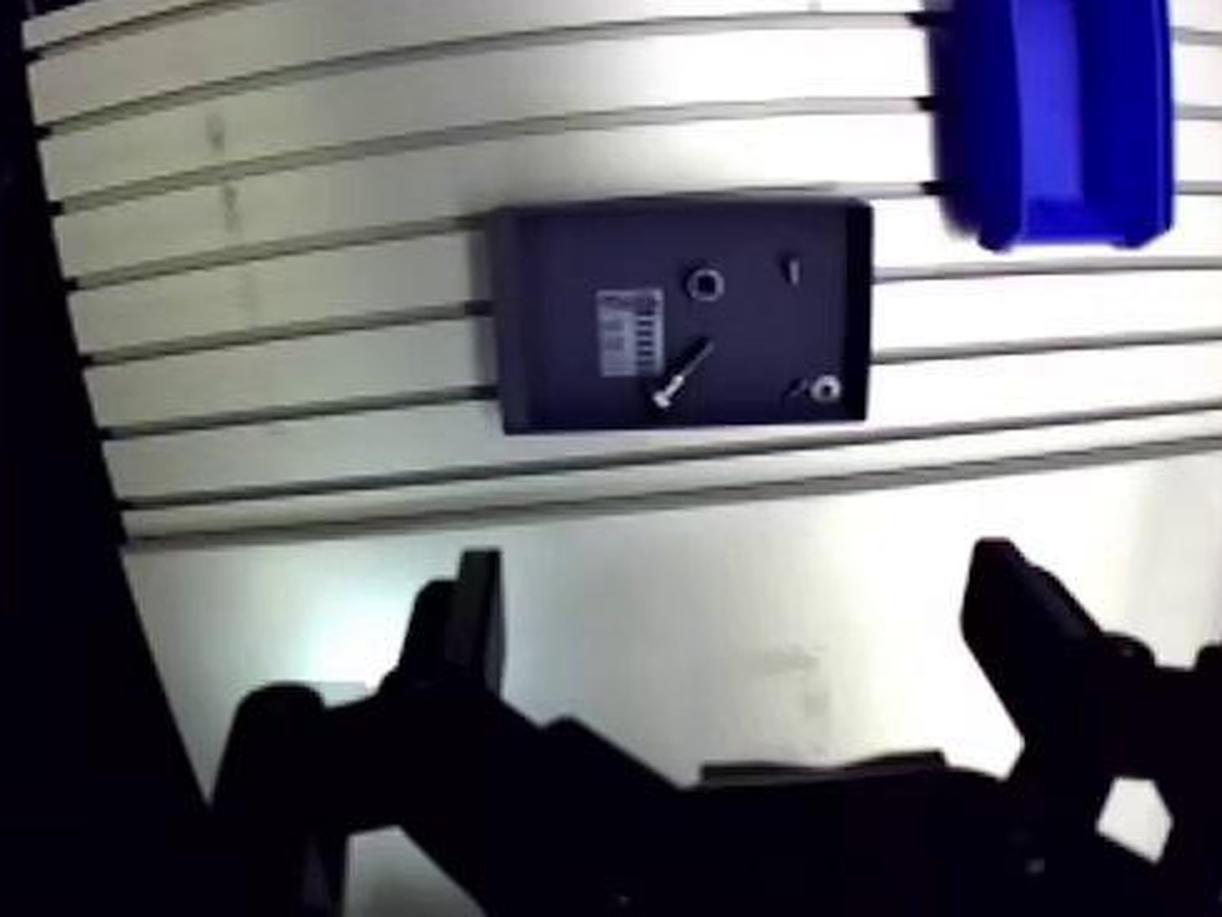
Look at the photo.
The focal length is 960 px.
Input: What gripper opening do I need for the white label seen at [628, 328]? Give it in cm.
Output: About 3.7 centimeters, judging by the image.
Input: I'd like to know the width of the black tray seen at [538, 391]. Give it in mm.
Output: I'd estimate 131 millimeters.
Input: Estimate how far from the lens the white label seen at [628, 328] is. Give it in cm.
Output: The white label seen at [628, 328] sits about 54.1 centimeters away.
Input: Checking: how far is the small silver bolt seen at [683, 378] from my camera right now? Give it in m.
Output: Roughly 0.543 meters from the viewpoint.
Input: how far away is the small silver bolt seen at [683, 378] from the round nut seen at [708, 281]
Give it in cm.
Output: Close to 5.7 centimeters.
